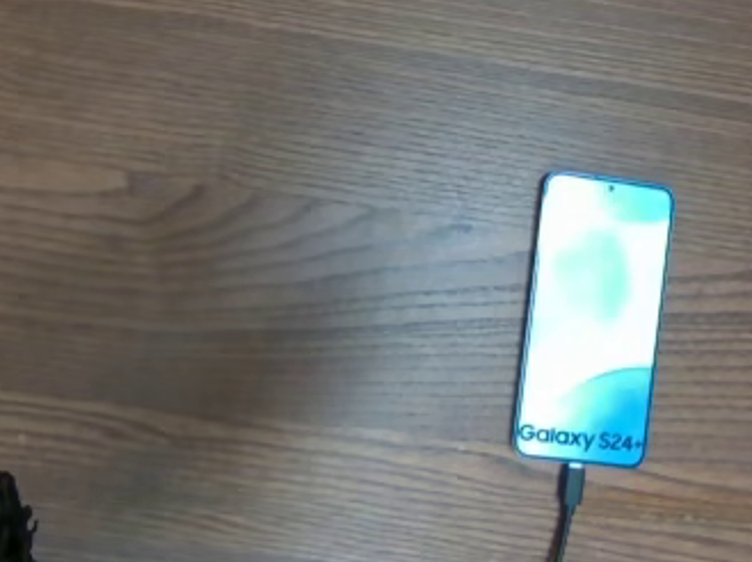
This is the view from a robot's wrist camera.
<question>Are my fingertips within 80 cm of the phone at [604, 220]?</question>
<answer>yes</answer>
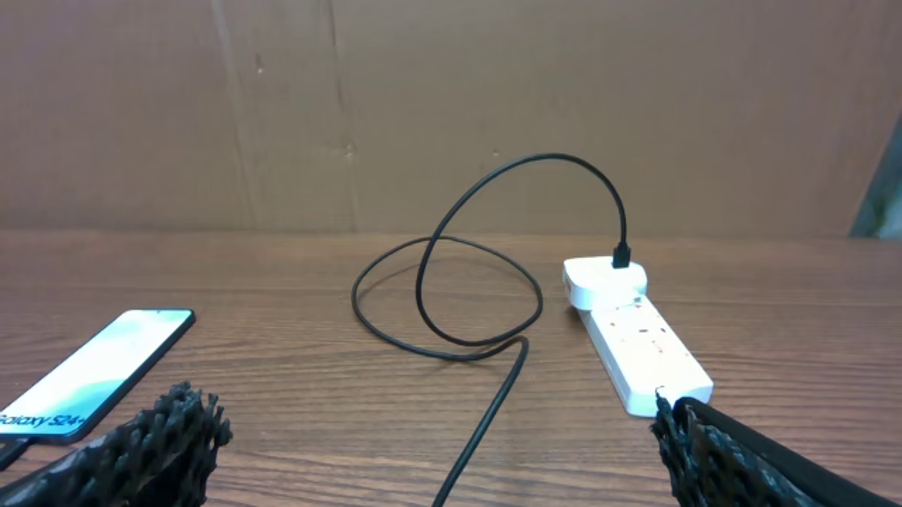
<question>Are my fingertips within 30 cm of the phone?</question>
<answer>no</answer>
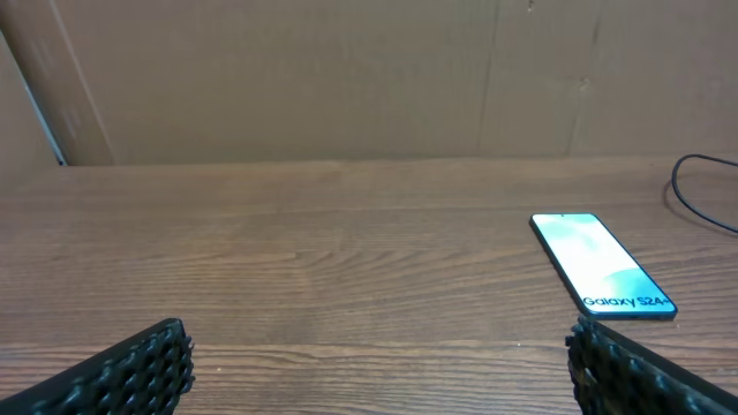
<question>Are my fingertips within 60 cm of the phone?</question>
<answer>yes</answer>
